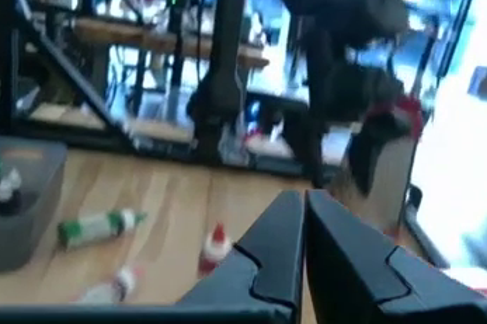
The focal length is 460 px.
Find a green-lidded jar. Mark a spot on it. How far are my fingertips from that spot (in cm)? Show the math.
Where the fingertips would meet: at (312, 212), depth ≈ 10.9 cm
Green-lidded jar: at (100, 227), depth ≈ 59.9 cm
Forward = object depth − fingertip depth = 59.9 − 10.9 = 49.0 cm
Right of the fingertips ≈ -23.1 cm
Down from the fingertips ≈ 10.5 cm
Total distance = √(forward² + right² + down²) = √(49.0² + (-23.1)² + 10.5²) = 55.2 cm
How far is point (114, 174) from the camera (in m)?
0.78
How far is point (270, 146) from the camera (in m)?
0.98
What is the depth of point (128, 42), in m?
1.78
